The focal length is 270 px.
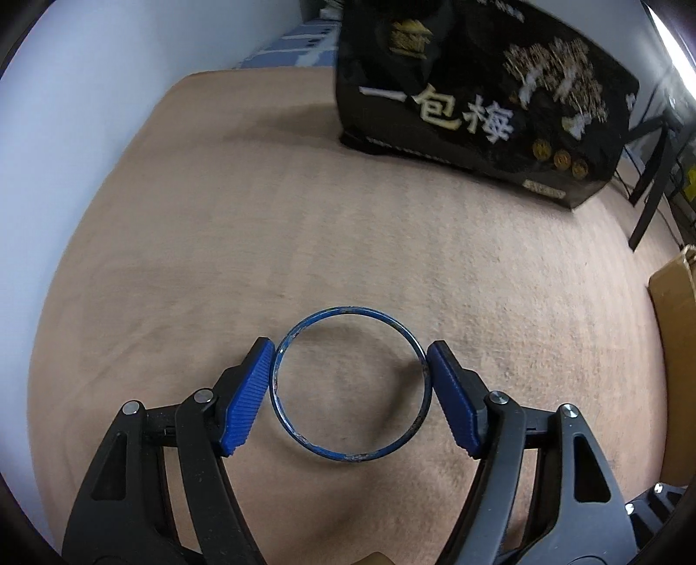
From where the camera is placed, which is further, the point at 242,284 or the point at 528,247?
the point at 528,247

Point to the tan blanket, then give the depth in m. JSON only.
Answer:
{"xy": [305, 217], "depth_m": 0.158}

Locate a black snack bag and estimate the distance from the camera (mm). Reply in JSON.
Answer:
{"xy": [479, 100], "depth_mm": 138}

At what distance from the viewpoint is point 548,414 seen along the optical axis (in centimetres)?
6.3

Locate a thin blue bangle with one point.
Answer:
[350, 310]

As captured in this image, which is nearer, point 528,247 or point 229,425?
point 229,425

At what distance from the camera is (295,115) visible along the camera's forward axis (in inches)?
8.40

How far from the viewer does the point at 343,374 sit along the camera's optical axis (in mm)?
118

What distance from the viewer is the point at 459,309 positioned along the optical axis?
0.443 feet

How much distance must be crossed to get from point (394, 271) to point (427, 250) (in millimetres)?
25

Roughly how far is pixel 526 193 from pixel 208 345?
0.825 feet

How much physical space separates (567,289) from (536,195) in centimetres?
8.8

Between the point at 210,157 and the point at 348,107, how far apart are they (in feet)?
0.386

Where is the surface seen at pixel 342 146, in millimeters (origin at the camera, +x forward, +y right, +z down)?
(192, -5, -99)

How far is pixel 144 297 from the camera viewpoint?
12.9 centimetres

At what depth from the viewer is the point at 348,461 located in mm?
93

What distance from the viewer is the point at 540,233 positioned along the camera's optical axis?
164mm

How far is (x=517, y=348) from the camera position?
0.125 m

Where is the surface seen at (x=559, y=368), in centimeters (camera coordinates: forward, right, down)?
(11.8, 12.7, 5.7)
